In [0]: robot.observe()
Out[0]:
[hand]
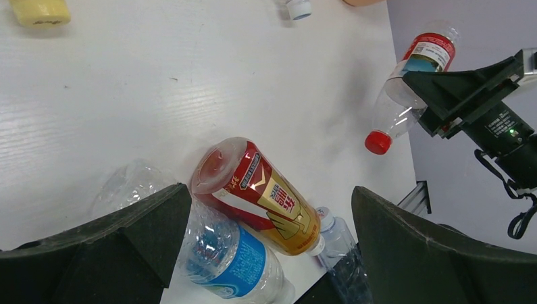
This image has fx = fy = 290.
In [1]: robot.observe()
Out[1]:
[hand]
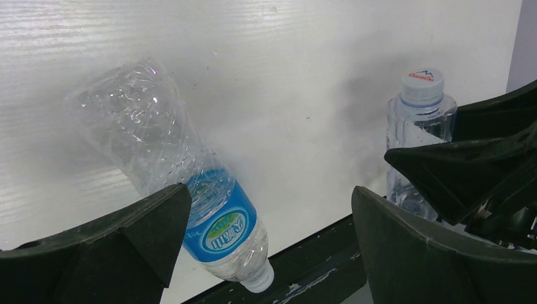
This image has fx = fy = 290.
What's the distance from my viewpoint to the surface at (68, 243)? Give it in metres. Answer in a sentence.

It's 0.075 meters away.

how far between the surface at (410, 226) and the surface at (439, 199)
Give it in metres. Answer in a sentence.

They're about 0.185 meters apart.

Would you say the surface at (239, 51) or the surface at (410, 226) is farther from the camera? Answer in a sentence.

The surface at (239, 51) is more distant.

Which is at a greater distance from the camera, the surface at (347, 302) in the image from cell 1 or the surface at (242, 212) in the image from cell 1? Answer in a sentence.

The surface at (347, 302) in the image from cell 1 is further.

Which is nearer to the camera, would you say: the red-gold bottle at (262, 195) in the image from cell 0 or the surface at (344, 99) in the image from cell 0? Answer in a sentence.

The closer one is the red-gold bottle at (262, 195) in the image from cell 0.

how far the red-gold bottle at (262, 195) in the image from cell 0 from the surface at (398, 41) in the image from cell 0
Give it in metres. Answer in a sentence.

It's about 0.651 meters.

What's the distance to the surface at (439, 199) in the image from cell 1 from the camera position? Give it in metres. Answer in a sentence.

I'd say 0.242 meters.

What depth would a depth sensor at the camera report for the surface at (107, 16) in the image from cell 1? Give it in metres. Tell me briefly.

0.197 meters, roughly.

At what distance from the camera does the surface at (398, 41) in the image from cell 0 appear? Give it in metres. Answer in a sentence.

It's roughly 0.731 meters from the lens.

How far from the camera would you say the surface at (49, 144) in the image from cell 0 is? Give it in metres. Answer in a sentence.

The camera is 0.219 meters from the surface at (49, 144) in the image from cell 0.

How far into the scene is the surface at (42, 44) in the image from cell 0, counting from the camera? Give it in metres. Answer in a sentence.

I'd estimate 0.221 meters.

